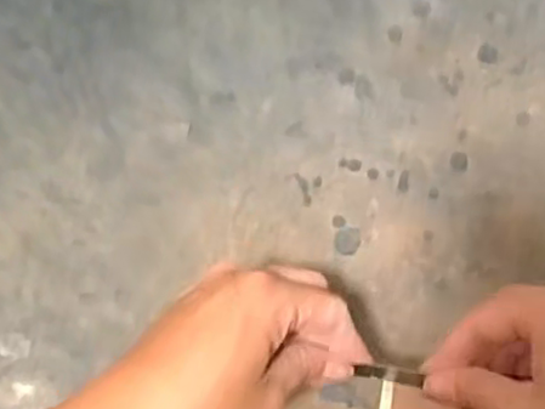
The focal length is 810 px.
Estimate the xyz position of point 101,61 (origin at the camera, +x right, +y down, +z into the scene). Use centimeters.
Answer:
(-10.9, -9.4, 54.6)

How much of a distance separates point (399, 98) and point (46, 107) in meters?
0.229

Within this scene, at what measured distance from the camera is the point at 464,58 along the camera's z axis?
51.6cm

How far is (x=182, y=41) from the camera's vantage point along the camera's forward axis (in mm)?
542

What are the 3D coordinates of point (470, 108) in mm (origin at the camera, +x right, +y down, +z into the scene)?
(129, -62, 512)

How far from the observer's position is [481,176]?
50.6cm

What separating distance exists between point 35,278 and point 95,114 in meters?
0.111

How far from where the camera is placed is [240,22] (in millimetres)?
541

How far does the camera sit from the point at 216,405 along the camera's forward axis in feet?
1.132

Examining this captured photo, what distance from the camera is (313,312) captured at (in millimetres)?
374

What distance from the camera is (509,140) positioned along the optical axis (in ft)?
1.663

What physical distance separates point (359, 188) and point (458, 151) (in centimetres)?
6.8

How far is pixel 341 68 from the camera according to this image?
0.529m

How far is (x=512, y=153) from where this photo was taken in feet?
1.661

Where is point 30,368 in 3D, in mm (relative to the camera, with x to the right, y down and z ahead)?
(-147, 101, 520)

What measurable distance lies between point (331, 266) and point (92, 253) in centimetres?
15.2
